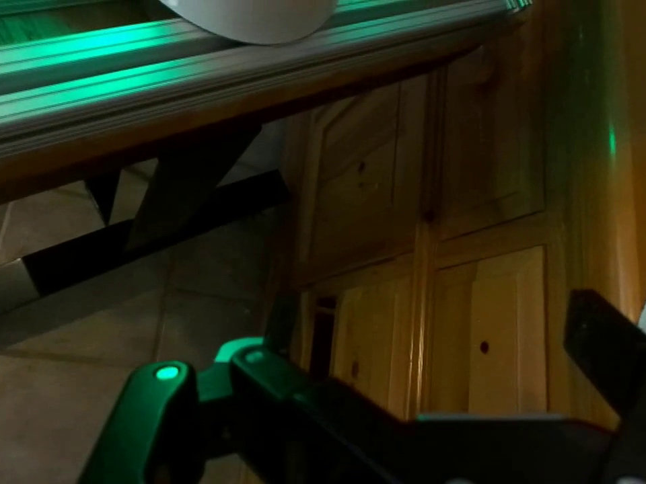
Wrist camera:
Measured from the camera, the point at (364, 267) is 717 mm away.
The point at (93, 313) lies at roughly 947 mm from the camera.
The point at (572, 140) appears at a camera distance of 405 mm.
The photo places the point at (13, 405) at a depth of 866 mm.
